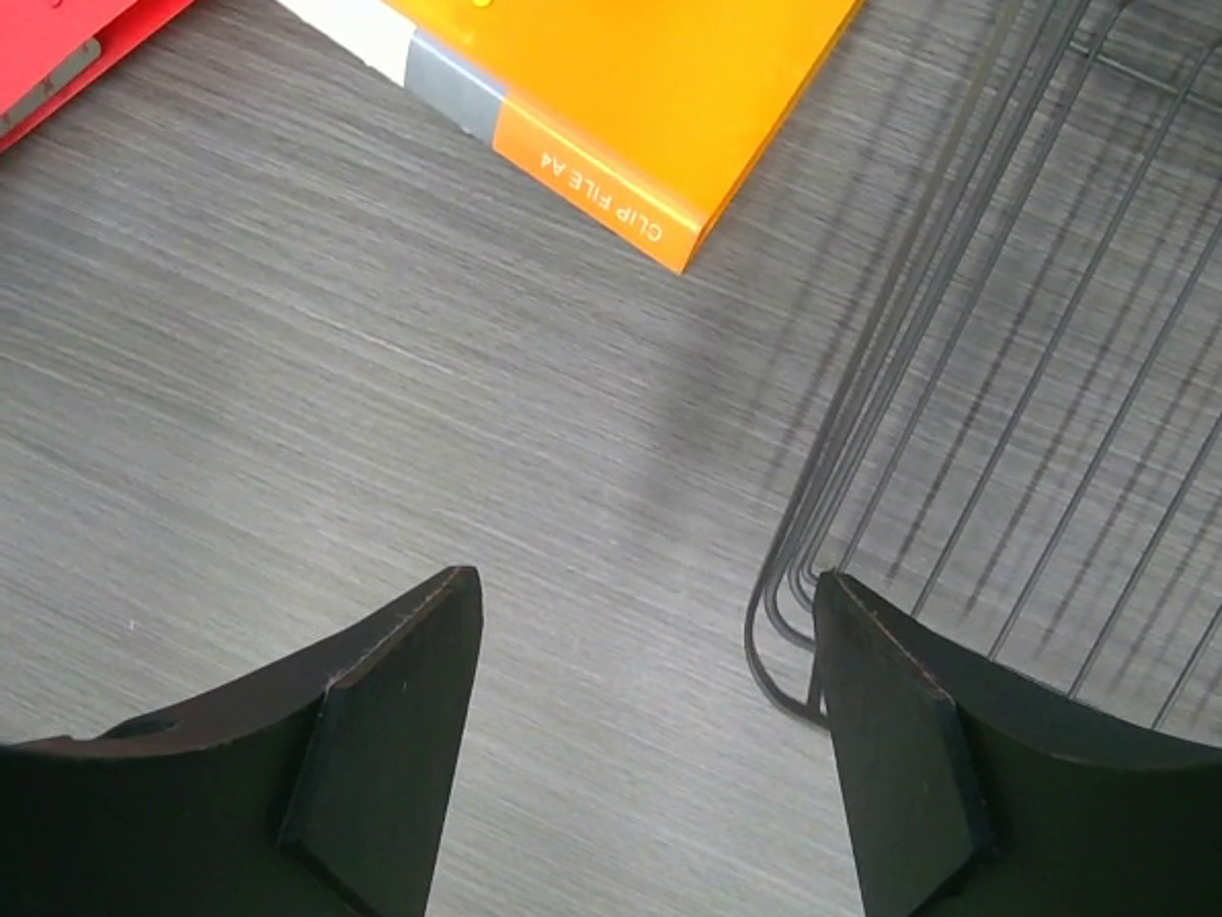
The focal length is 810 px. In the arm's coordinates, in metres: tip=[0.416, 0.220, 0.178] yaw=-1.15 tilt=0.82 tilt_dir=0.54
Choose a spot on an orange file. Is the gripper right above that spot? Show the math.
Orange file: at (657, 85)
Going straight down, the gripper lands at: (707, 514)
Gap right in the picture ~ -0.016 m
Gap up in the picture ~ 0.152 m
Picture right, in the arm's axes = (cos(yaw), sin(yaw)) = (cos(-1.15), sin(-1.15)) = (0.408, -0.913)
Picture up, in the arm's axes = (-sin(yaw), cos(yaw)) = (0.913, 0.408)
Move = gap right * picture right + gap up * picture up = -0.016 * (0.408, -0.913) + 0.152 * (0.913, 0.408) = (0.132, 0.077) m
Target = tip + move = (0.416, 0.220) + (0.132, 0.077) = (0.548, 0.297) m
Length of the move = sqrt(0.132**2 + 0.077**2) = 0.153 m
Lined up (within 0.02 m)? 0.153 >= 0.02, so no
